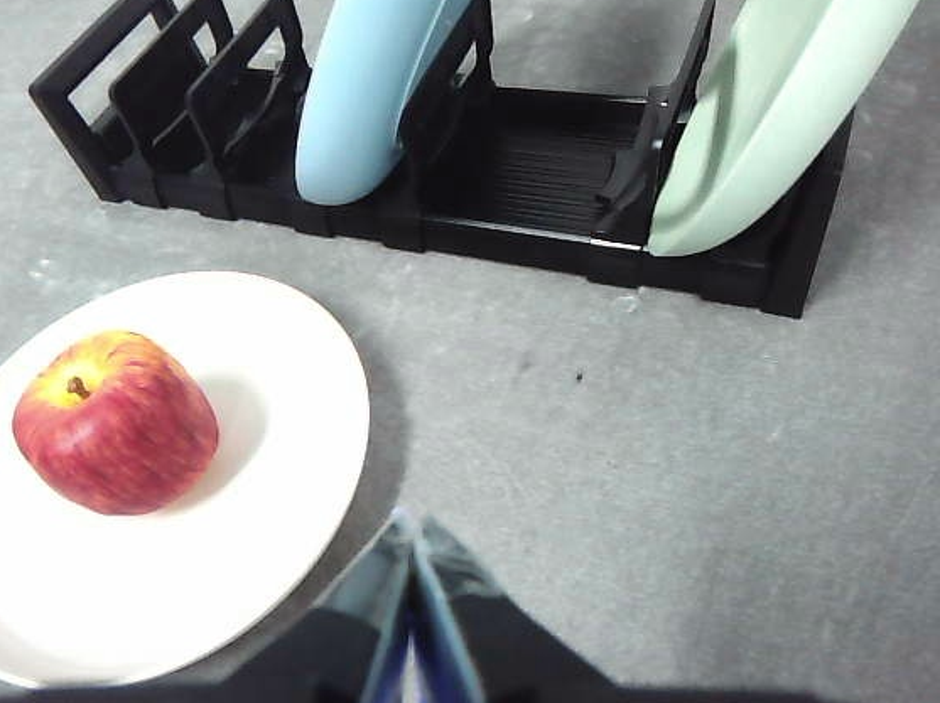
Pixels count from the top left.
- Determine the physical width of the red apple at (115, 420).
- 7.4 centimetres
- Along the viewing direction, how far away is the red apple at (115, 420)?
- 28.1 centimetres
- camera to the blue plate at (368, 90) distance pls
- 28.3 centimetres
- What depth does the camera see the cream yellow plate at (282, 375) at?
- 35.2 centimetres
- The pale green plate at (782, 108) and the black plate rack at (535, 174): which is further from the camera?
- the black plate rack
